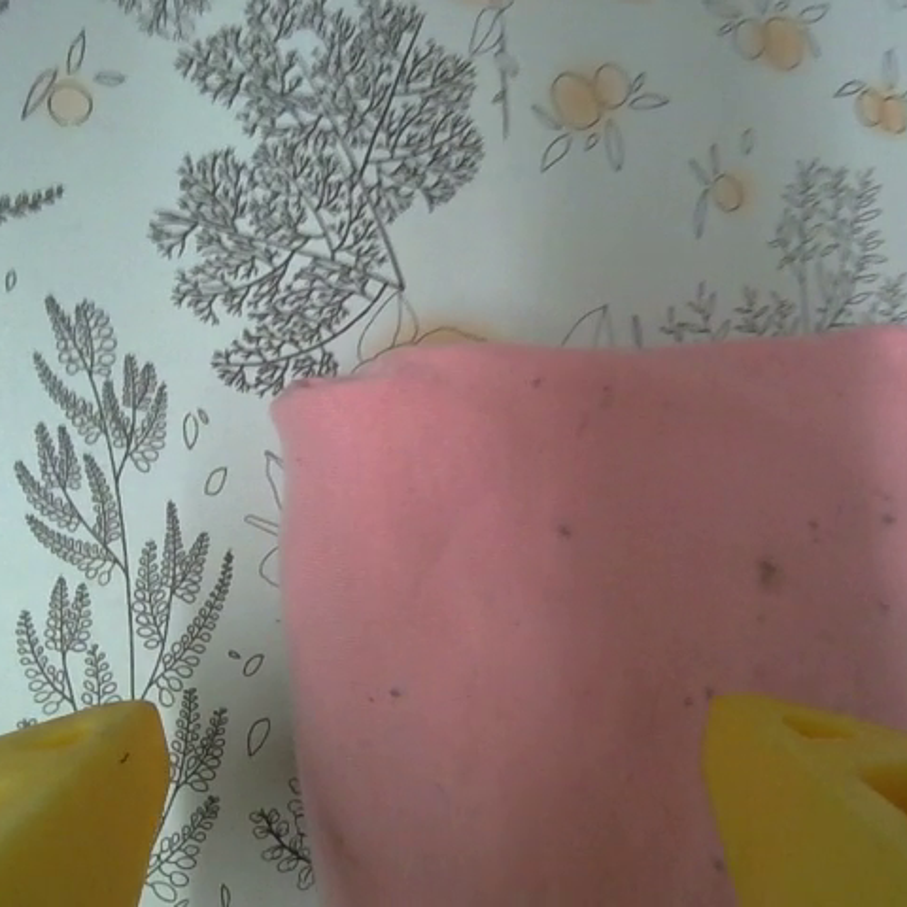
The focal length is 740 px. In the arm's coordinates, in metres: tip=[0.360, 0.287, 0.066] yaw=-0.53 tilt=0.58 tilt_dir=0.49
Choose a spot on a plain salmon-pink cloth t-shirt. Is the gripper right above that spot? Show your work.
Plain salmon-pink cloth t-shirt: pixel (548, 548)
Where the gripper would land: (368, 671)
Error right in the picture: about 0.033 m
Error up in the picture: about 0.019 m
Picture right, in the arm's axes = (cos(yaw), sin(yaw)) = (cos(-0.53), sin(-0.53)) = (0.863, -0.506)
Picture up, in the arm's axes = (-sin(yaw), cos(yaw)) = (0.506, 0.863)
Move = error right * picture right + error up * picture up = 0.033 * (0.863, -0.506) + 0.019 * (0.506, 0.863) = (0.038, 0.000) m
Goal = tip + move = (0.360, 0.287) + (0.038, 0.000) = (0.398, 0.287) m
Distance to move = sqrt(0.038^2 + 0.000^2) = 0.038 m
Lined up (within 0.02 m)? 0.038 >= 0.02, so no
